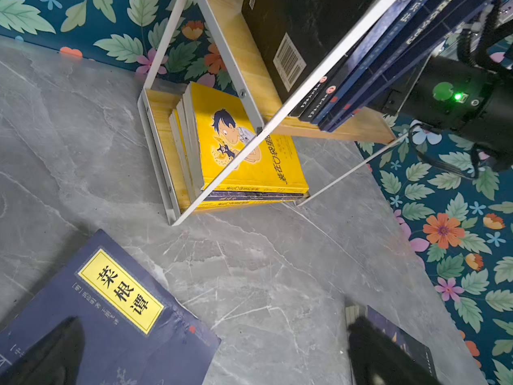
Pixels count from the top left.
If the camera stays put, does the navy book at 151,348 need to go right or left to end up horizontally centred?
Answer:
right
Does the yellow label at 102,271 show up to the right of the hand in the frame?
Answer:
no
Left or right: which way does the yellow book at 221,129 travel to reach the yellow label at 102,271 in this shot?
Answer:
left
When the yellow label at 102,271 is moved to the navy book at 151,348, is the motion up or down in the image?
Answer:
down
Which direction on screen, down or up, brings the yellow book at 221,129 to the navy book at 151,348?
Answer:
down
